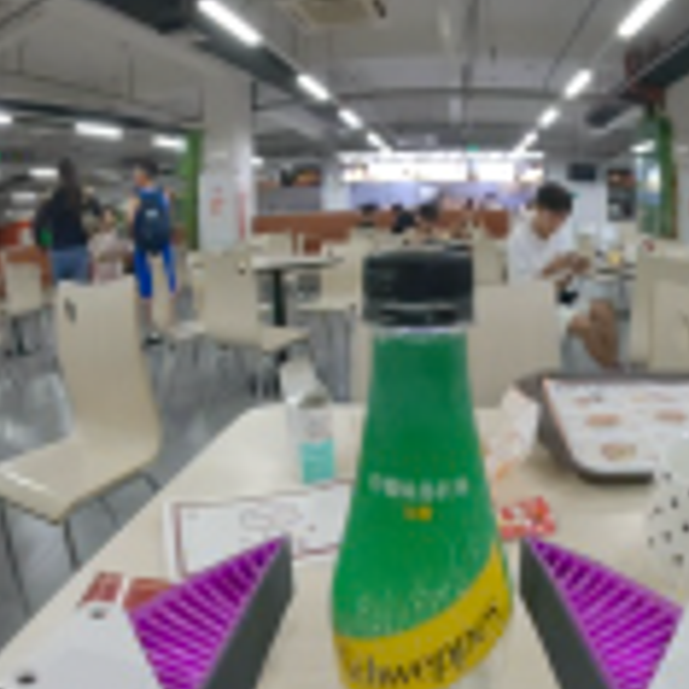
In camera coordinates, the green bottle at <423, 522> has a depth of 0.13 m.
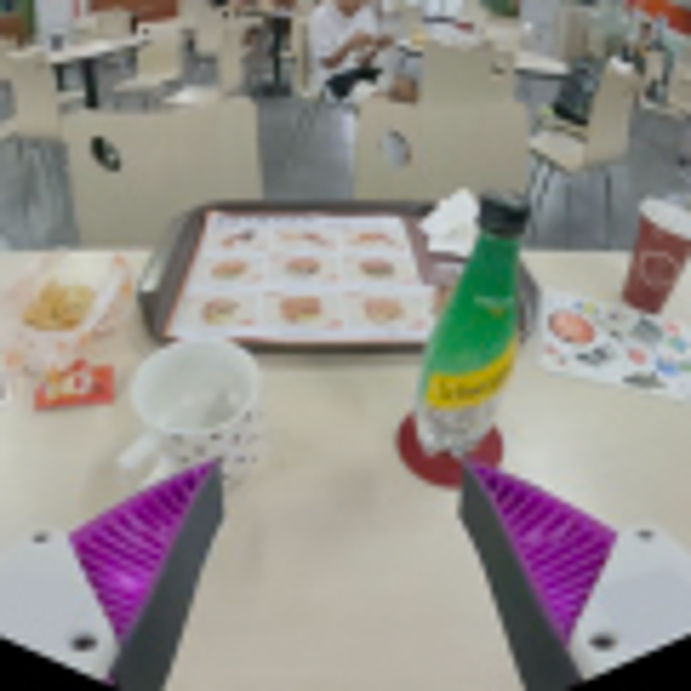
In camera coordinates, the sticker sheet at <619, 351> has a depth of 0.49 m.
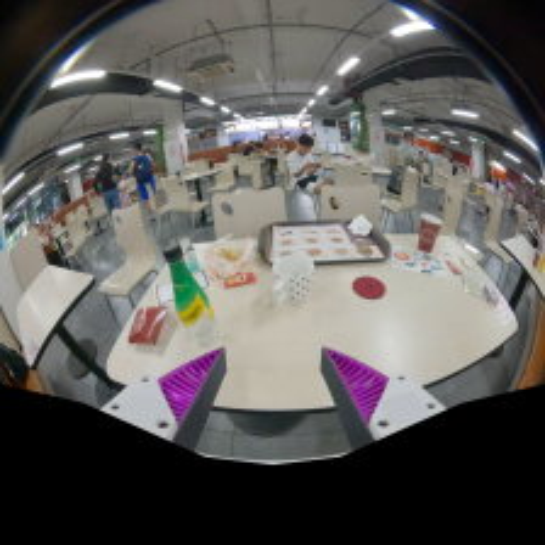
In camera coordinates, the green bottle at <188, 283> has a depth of 0.32 m.
